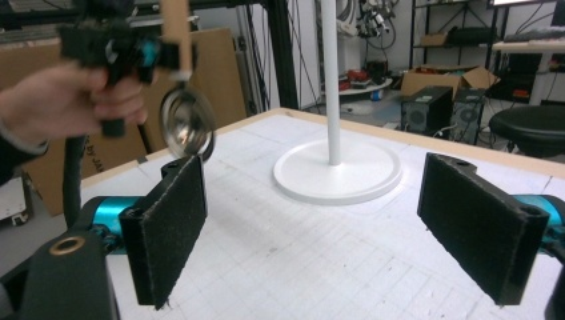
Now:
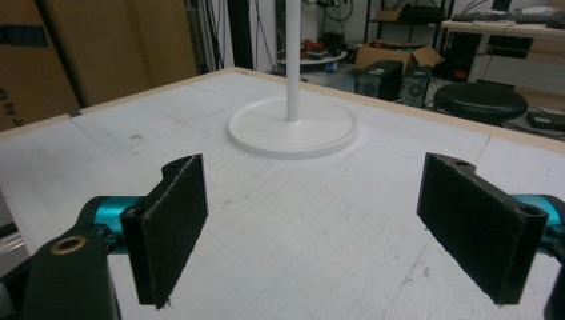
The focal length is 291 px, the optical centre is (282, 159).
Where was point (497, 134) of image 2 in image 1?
[560, 173]
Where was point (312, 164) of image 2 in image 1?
[354, 210]
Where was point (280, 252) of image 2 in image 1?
[322, 304]
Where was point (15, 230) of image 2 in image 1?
hidden
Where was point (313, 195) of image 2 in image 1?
[355, 244]
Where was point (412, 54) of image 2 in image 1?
[462, 77]
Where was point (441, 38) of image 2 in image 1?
[495, 57]
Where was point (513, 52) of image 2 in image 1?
out of view
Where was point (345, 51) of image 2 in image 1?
[390, 78]
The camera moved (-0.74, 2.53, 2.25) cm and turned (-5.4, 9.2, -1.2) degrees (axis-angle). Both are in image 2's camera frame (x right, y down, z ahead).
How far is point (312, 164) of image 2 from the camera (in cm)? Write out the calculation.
In image 1: (354, 210)
Lens distortion: small
With the camera's turn undone = (354, 210) rotated by (5.4, -9.2, 1.2) degrees = (305, 182)
Disparity in y = 182 − 164 = 18 px
Pixels from centre = 182 − 159 = 23 px
Depth = (focal length × move down − pixels from centre × move ahead) ÷ disparity = (291 × 2.53 − 23 × 2.25) ÷ 18 = (736.23 − 51.75) ÷ 18 = 684.48 ÷ 18 = 38.0 cm
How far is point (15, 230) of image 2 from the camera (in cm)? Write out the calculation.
In image 1: hidden, so can't triangulate
Estimated depth ≈ 31.4 cm
